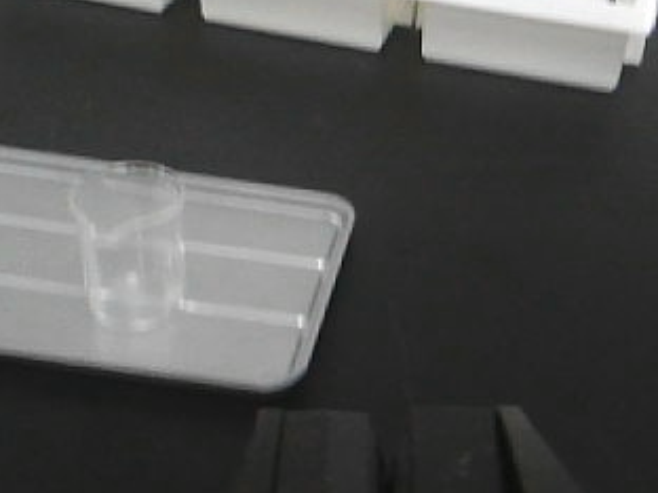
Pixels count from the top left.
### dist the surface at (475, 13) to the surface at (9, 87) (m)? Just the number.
0.286

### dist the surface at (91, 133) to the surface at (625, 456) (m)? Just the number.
0.341

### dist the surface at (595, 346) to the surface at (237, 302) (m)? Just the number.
0.161

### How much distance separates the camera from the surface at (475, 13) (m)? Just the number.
0.643

